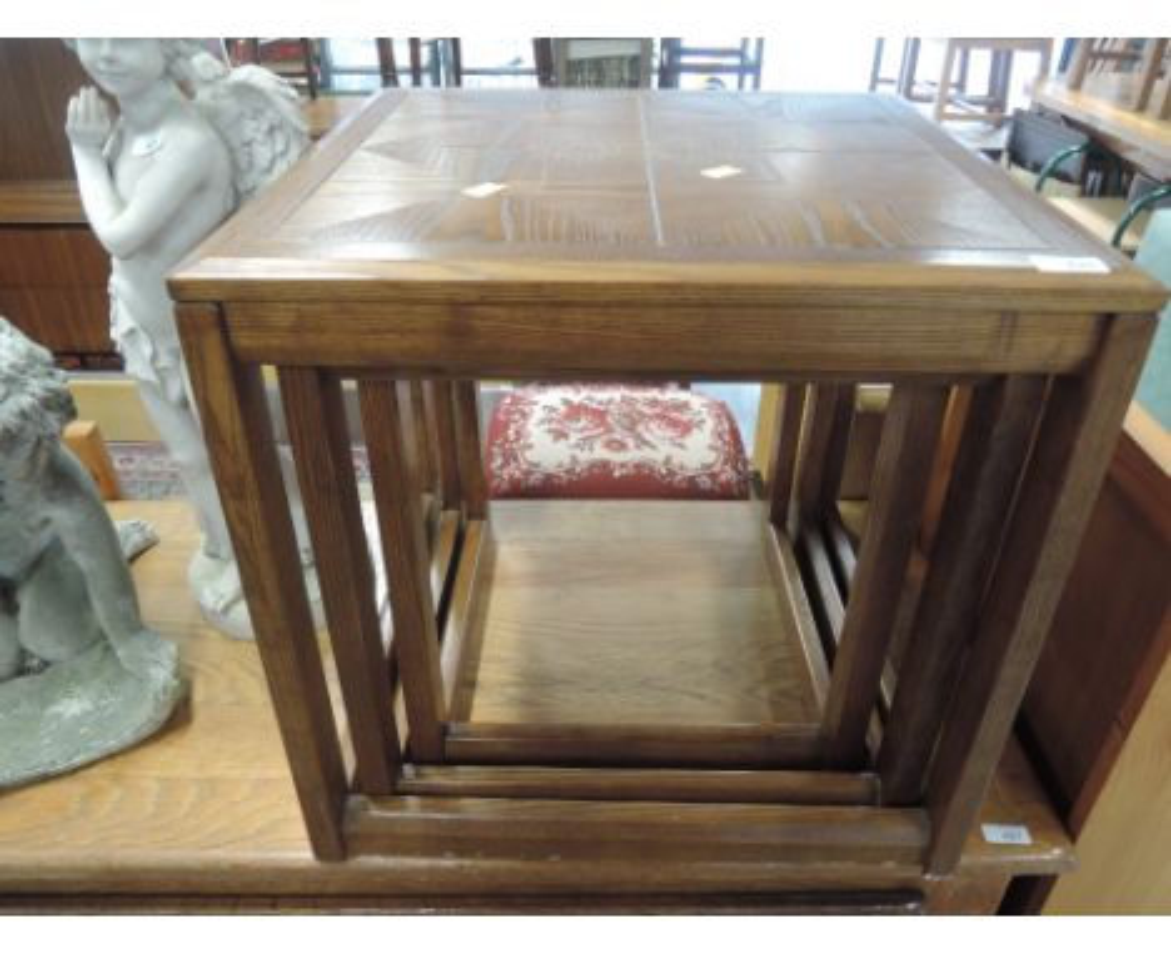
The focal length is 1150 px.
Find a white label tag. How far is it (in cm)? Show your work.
Pixel: (1069, 264)
Edges: (1029, 259), (1109, 269)
Apparent span = √((1109 - 1029)² + (269 - 259)²) = 81 px
Physical span ≈ 3.9 cm
Distance from the camera = focal length · physical span / apparent span = 1150 · 3.9 / 81 = 55.4 cm
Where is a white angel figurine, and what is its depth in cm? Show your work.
Pixel: (166, 216)
Edges: (166, 41), (211, 621)
Apparent span = √((211 - 166)² + (621 - 41)²) = 582 px
Physical span ≈ 38.8 cm
Distance from the camera = focal length · physical span / apparent span = 1150 · 38.8 / 582 = 76.7 cm
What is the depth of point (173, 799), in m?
0.786
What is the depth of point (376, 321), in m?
0.556
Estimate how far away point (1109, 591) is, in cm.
75.2
